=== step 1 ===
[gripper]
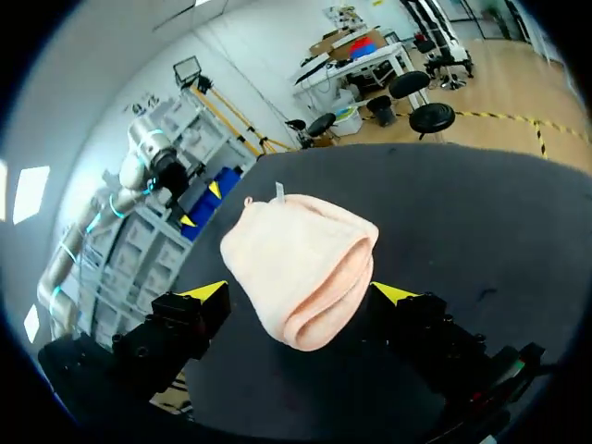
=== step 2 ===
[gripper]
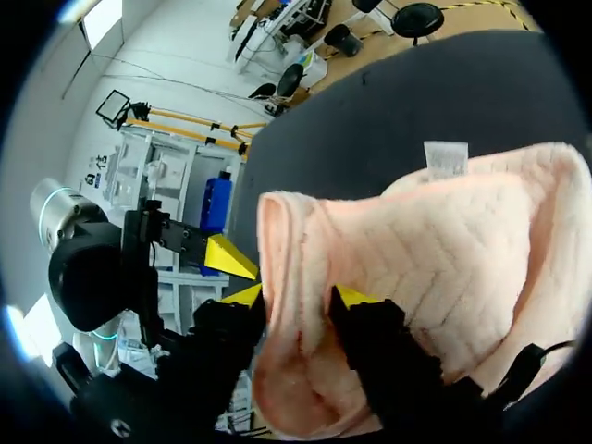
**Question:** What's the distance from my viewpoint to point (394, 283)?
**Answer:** 121 millimetres.

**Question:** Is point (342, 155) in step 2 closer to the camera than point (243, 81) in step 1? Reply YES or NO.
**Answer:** YES.

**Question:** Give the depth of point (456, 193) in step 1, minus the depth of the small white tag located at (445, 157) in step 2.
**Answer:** 59 millimetres.

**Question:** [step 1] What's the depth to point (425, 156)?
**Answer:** 245 millimetres.

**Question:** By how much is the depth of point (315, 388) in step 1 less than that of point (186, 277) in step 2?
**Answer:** 1286 millimetres.

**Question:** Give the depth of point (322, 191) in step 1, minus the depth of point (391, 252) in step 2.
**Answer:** 255 millimetres.

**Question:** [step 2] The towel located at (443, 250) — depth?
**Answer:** 99 millimetres.

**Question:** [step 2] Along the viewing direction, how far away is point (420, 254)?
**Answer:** 110 millimetres.

